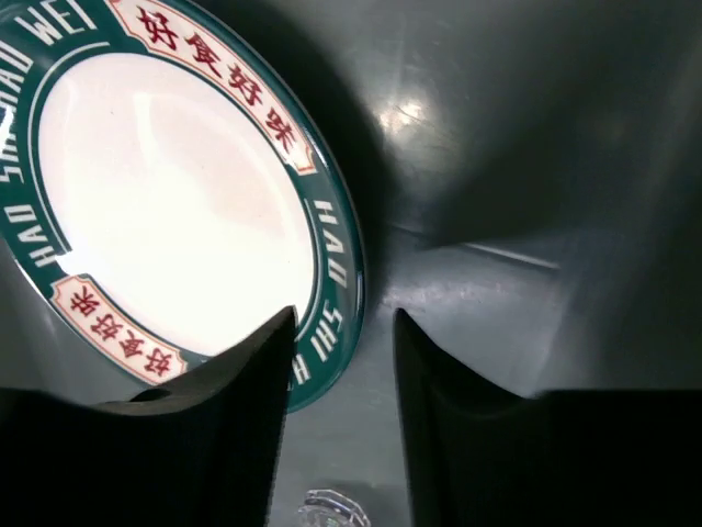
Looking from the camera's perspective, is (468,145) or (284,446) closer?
(468,145)

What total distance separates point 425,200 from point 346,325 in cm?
5.8

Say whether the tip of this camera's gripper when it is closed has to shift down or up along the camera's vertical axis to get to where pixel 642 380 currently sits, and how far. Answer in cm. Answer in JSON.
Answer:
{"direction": "down", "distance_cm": 2.6}

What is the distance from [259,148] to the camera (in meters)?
0.159

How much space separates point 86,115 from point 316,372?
0.148 m

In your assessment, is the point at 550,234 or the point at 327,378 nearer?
the point at 550,234

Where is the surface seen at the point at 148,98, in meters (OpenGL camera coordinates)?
(-0.082, 0.063, -0.165)

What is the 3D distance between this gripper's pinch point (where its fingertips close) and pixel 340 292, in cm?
1.9

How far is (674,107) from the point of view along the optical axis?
0.384ft

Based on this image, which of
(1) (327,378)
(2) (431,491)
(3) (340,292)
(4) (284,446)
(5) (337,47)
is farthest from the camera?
(4) (284,446)

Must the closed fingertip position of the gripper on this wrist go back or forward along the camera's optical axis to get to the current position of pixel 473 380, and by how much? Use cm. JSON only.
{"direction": "back", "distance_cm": 6.4}

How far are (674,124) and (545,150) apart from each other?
0.033 meters

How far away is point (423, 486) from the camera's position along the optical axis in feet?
0.227

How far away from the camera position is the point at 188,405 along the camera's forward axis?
66 millimetres

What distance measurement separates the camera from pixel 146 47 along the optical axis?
152mm

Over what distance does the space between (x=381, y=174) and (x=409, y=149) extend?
0.046 feet

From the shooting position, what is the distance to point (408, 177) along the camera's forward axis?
0.153m

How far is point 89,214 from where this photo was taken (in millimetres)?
211

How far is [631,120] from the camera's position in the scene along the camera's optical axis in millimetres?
122

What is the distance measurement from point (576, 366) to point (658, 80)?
4.00 inches

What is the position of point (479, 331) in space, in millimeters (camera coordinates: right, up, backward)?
(48, -29, -175)

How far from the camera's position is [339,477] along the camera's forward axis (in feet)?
0.847

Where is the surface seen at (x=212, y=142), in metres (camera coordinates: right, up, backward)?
(-0.057, 0.045, -0.165)

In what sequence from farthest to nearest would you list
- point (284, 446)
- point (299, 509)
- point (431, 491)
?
point (299, 509)
point (284, 446)
point (431, 491)

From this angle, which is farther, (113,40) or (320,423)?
(320,423)

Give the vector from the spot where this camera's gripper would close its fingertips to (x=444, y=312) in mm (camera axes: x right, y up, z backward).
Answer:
(40, -2, -27)

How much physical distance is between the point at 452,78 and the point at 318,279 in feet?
0.294
